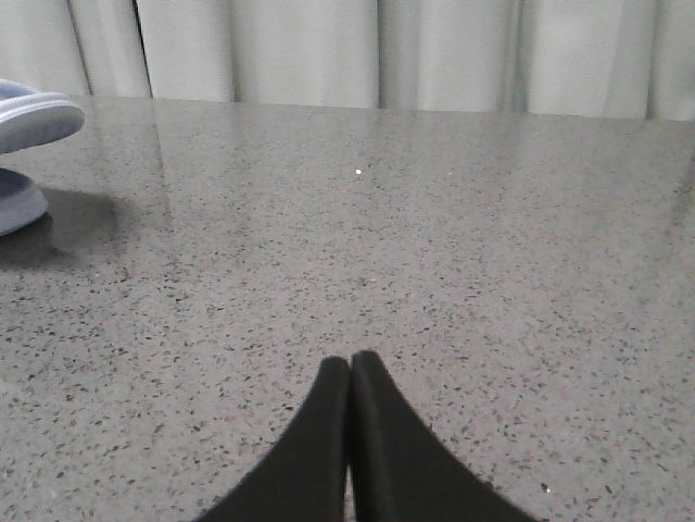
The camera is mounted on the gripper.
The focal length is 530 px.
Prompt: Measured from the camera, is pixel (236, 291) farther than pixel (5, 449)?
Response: yep

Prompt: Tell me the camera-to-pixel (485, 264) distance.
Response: about 30 cm

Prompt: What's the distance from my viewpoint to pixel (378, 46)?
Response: about 58 cm

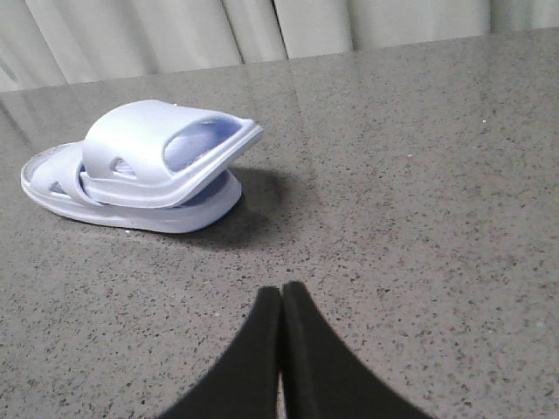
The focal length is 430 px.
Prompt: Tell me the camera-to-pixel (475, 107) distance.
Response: about 39 cm

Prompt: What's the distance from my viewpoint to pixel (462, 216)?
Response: about 29 cm

